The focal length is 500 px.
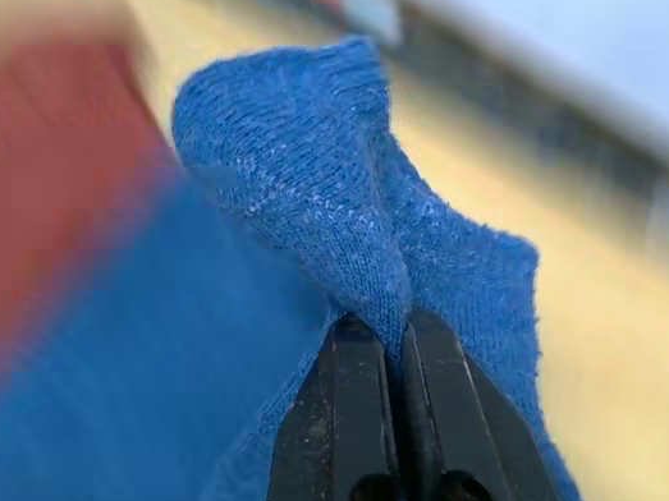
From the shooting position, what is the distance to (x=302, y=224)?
92 mm

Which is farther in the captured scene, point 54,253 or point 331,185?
point 54,253

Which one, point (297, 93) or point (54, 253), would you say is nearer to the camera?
point (297, 93)

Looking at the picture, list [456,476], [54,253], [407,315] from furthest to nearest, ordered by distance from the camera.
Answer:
[54,253], [407,315], [456,476]

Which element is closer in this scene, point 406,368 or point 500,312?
point 406,368

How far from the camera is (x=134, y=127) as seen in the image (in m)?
0.192

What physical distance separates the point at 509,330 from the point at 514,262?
0.018m

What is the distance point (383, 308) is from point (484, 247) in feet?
0.149

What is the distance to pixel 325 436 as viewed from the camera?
6.4cm

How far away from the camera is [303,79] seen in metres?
0.102

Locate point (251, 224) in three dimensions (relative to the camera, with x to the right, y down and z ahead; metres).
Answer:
(-0.016, -0.005, 0.095)

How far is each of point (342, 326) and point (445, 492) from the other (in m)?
0.031

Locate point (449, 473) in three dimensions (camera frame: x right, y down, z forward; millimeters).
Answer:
(14, 27, 60)

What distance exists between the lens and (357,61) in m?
0.106

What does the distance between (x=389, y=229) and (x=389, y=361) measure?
0.030m

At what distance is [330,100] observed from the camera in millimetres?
101

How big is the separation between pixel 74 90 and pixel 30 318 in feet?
0.289

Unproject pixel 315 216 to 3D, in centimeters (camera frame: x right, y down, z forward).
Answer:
(-0.4, -0.6, 9.2)

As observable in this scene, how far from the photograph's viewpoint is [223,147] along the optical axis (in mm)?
94

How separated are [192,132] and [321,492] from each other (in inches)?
2.79

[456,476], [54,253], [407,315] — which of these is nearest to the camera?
[456,476]

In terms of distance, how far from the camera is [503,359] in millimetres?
113

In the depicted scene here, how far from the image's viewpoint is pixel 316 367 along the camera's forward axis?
2.99 inches
